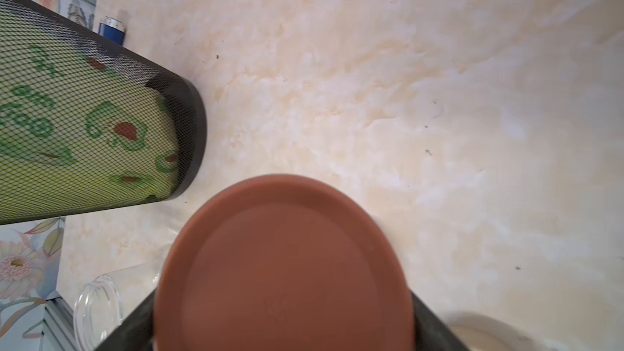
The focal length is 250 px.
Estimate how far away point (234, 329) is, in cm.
7.4
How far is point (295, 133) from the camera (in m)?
0.27
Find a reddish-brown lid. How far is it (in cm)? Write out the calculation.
Location: (285, 285)
Edge pixels: (159, 282), (405, 282)
Size in the image = 405 − 159 = 246 px
True size ≈ 7.5 cm
Distance from the camera = focal length × true size ÷ size in the image = 250 × 7.5 ÷ 246 = 7.6 cm
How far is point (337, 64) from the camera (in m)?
0.25
